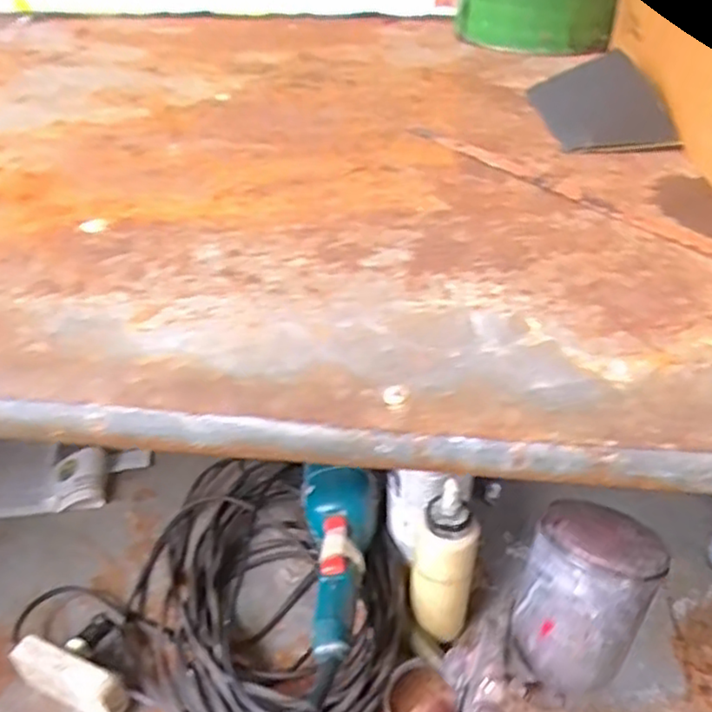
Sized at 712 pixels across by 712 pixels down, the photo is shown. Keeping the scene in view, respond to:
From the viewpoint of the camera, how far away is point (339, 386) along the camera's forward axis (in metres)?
0.230

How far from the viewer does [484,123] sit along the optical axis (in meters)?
0.448

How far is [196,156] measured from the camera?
0.400 m

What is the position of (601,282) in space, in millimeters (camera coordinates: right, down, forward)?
(103, -31, 284)

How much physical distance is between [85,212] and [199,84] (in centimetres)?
23.8

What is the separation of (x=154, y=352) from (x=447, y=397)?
10.7 centimetres

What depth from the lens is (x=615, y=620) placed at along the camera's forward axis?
1.351 feet

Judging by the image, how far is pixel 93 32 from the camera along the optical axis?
2.317ft

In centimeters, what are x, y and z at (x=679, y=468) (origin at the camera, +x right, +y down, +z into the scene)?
(10.4, 3.6, 21.9)

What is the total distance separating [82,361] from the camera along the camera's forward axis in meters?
0.243

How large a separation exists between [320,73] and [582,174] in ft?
0.849

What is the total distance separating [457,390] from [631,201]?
0.615ft

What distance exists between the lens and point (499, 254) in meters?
0.305

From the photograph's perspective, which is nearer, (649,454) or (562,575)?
(649,454)

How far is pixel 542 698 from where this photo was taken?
464 millimetres

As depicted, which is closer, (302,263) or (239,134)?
(302,263)

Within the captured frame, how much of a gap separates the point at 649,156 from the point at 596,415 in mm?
248

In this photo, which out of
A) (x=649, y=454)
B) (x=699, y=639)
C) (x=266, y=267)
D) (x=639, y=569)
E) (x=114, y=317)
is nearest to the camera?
(x=649, y=454)

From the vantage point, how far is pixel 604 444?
0.218 meters

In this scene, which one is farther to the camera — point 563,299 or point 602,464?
point 563,299

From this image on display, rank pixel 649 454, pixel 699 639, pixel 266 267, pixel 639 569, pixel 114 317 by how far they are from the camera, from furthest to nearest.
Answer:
pixel 699 639 → pixel 639 569 → pixel 266 267 → pixel 114 317 → pixel 649 454

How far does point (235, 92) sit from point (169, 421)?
35.4 centimetres

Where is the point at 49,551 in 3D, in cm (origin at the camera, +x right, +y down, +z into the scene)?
(-33.9, 21.7, 75.1)
